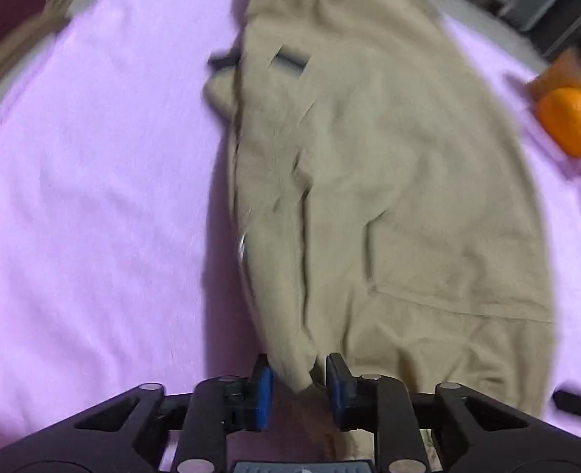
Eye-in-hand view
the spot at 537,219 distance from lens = 0.243 m
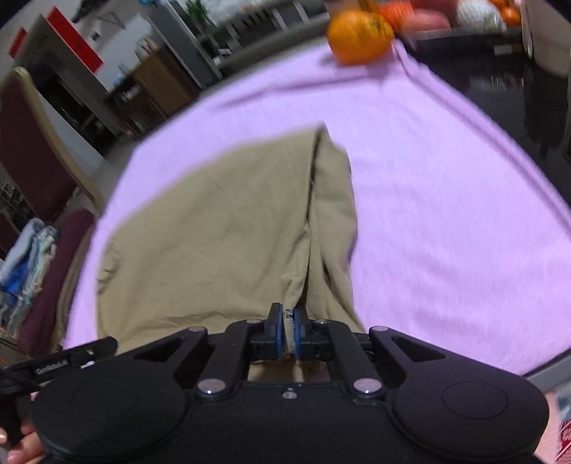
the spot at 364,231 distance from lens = 0.199 m
